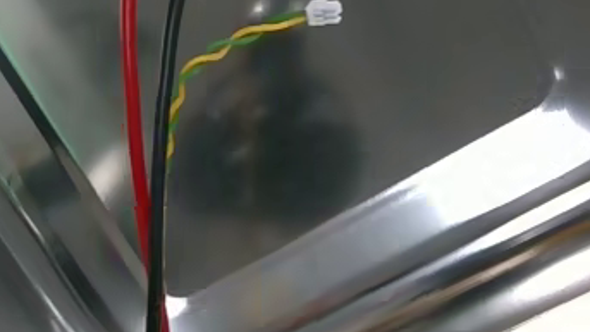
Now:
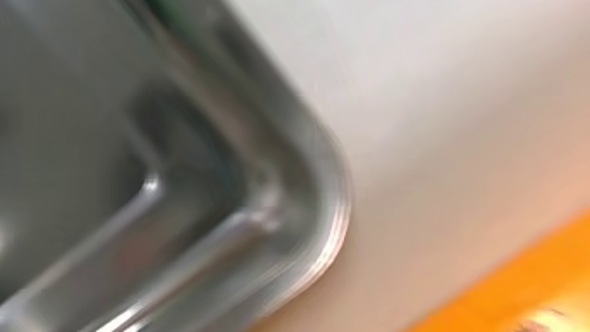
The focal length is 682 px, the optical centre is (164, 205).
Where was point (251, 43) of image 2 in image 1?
out of view
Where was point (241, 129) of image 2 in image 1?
out of view
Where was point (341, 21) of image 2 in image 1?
out of view
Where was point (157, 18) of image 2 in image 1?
out of view
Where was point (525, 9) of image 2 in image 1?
out of view
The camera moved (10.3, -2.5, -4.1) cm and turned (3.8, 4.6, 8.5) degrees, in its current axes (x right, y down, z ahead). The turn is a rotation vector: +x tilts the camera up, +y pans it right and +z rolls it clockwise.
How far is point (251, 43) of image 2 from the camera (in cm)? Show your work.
Same point in image 1: out of view, so can't triangulate
Estimated depth ≈ 22.8 cm
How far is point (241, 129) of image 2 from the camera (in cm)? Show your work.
Same point in image 1: out of view, so can't triangulate
Estimated depth ≈ 24.8 cm
